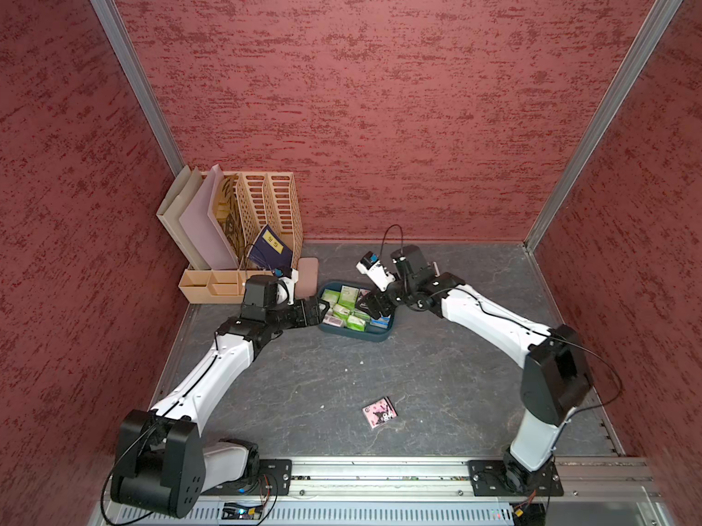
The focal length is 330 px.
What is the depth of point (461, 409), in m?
0.86
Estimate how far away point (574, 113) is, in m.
0.91
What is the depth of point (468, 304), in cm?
58.5
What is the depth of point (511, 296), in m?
1.10
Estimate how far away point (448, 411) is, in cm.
85.8
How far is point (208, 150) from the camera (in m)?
0.99
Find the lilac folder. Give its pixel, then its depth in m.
(196, 221), 0.926 m
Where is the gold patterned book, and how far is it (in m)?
(224, 212), 1.005 m
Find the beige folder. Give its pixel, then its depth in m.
(182, 188), 0.937 m
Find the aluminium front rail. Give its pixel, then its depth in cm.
(612, 480), 76.5 cm
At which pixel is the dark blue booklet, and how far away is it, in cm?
(270, 250), 107.9 cm
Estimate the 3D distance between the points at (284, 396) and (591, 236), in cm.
97.3
